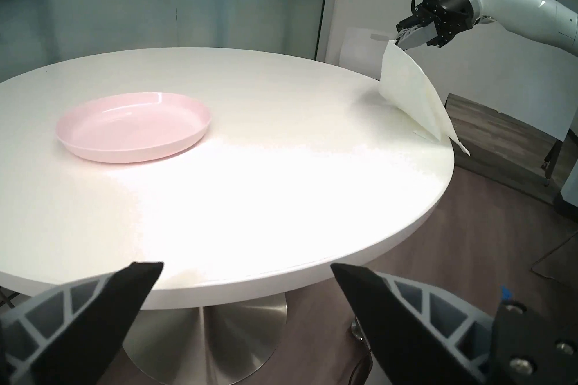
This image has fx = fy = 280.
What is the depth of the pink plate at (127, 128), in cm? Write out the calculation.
Real span ≈ 18.0 cm
Edges: (56, 135), (210, 119)
Span in the image = √((210 - 56)² + (135 - 119)²) = 155 px
Depth = focal length × real span / span in the image = 280 × 18.0 / 155 = 32.5 cm
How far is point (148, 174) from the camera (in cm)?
26.9
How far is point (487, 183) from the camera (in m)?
1.785
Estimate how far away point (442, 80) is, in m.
1.787
